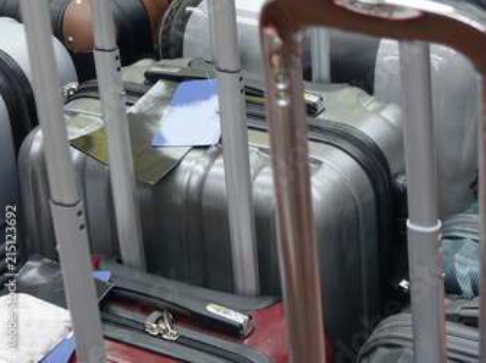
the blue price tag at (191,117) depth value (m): 1.66
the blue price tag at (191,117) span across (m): 0.07
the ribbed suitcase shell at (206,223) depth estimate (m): 1.58
